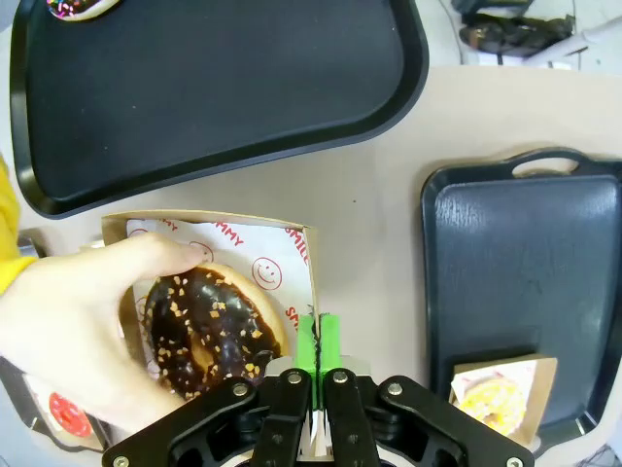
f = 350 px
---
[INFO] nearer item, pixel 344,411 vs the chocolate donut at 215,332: Pixel 344,411.
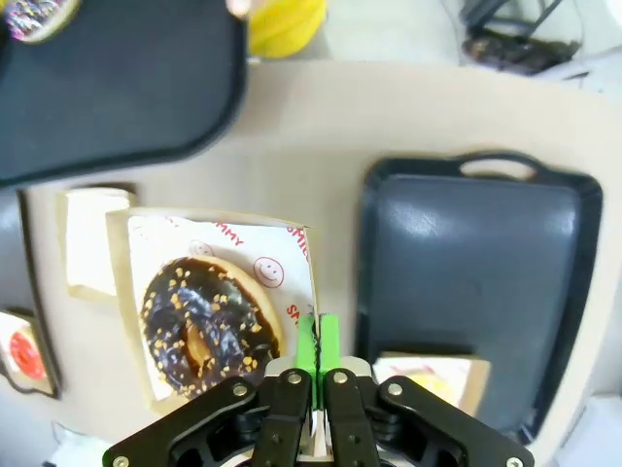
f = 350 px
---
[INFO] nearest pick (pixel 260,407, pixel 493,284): Pixel 260,407.
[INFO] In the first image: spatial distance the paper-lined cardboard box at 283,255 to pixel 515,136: 29.4cm.
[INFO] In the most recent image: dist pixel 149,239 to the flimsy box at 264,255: 6.2cm.
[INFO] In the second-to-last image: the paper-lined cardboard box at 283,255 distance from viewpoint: 15.6cm.
